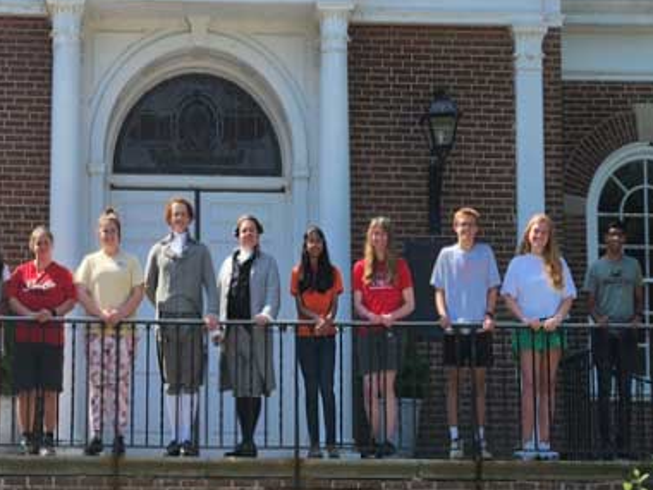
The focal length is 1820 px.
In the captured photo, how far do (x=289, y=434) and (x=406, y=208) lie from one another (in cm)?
222

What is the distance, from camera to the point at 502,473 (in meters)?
12.4

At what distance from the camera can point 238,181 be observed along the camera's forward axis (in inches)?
623

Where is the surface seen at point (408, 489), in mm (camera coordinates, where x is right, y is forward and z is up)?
(542, 12325, -1636)

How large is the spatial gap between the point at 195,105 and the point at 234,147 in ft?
1.66

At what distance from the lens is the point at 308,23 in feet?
51.0

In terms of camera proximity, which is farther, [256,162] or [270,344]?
[256,162]

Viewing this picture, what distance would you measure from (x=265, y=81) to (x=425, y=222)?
184cm

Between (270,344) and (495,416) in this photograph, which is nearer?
(270,344)

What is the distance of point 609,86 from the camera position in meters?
17.4

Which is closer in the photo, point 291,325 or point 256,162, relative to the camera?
point 291,325

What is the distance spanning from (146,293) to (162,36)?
3142mm

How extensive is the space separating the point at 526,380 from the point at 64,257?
404 cm

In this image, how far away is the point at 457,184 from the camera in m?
15.8

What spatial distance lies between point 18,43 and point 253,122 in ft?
7.14

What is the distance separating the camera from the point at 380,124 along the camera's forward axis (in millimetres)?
15762

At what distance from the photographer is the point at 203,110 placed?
15948 mm

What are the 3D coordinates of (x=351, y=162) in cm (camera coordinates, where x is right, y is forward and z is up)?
(21, 1569, 71)

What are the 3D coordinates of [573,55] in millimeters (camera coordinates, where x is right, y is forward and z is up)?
(2337, 17417, 1800)

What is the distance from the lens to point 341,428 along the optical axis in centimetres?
1307

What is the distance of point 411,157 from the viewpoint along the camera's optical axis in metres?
15.8
